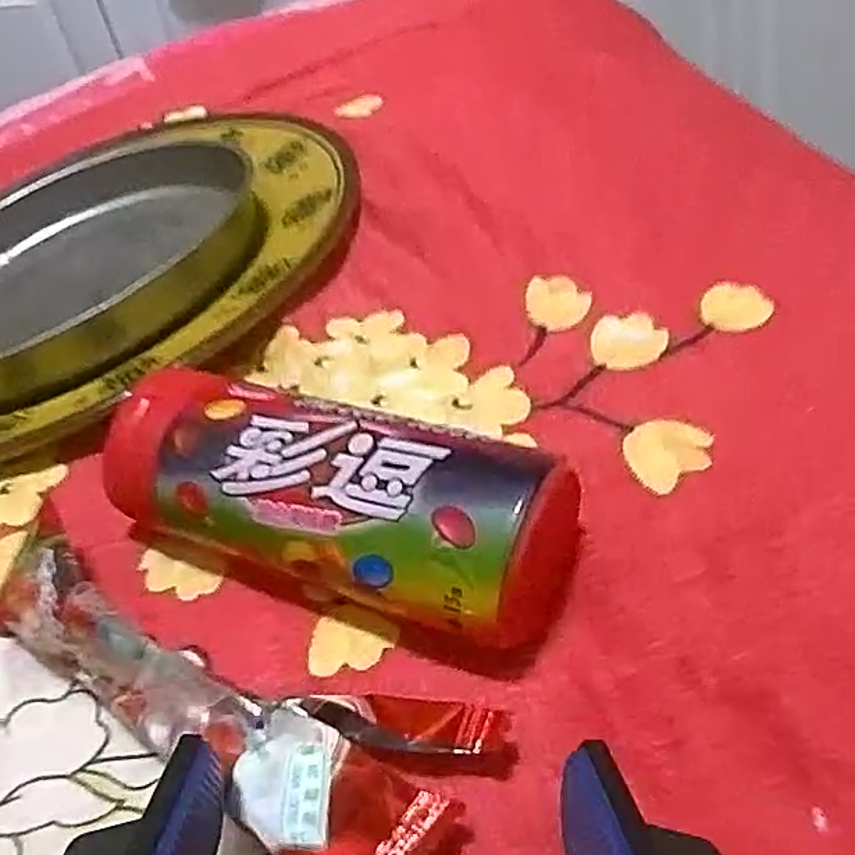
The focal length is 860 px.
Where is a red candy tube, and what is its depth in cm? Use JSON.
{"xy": [345, 509], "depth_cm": 14.0}
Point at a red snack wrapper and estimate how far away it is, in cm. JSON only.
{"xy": [359, 808], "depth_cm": 11.9}
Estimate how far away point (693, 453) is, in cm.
15.6
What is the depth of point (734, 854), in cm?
11.3
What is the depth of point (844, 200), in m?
0.201
